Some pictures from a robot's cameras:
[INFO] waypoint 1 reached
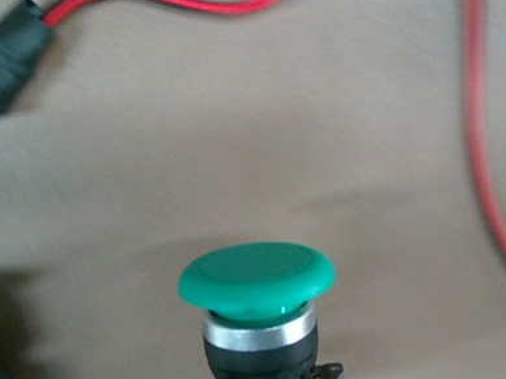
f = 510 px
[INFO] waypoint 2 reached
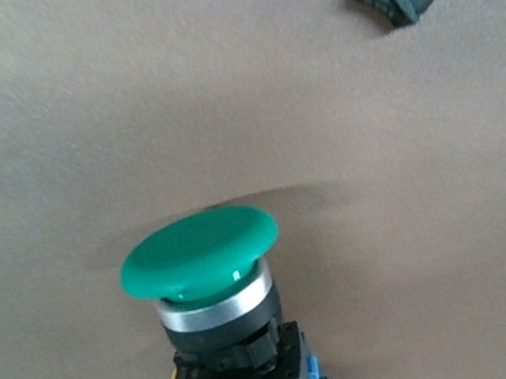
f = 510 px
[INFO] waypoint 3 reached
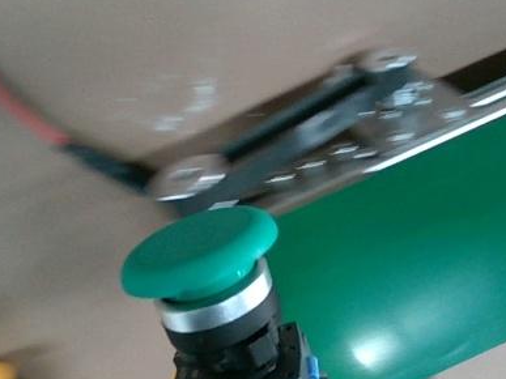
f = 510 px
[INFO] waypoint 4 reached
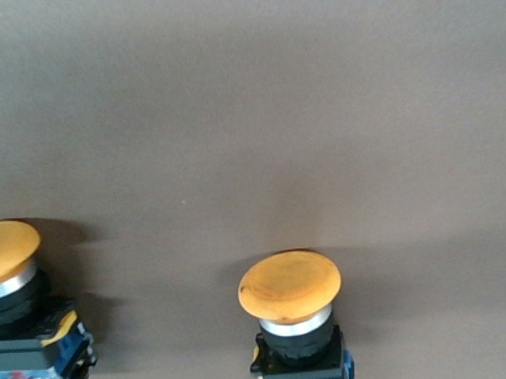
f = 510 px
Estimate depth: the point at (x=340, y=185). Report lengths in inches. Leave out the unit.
7.5

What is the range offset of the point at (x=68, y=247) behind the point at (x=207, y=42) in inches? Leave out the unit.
1.6

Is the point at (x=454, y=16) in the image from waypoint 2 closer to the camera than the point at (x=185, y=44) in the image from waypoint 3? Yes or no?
yes

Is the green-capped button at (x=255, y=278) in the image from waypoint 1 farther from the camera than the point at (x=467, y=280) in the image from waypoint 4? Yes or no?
no

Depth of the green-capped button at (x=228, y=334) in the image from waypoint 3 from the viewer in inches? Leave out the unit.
4.5

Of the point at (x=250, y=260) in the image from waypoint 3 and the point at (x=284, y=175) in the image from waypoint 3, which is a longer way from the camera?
point at (x=284, y=175) in the image from waypoint 3

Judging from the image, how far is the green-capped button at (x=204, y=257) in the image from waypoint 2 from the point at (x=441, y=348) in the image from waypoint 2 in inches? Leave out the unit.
3.5

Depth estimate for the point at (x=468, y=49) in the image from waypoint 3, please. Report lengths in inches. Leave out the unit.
10.4

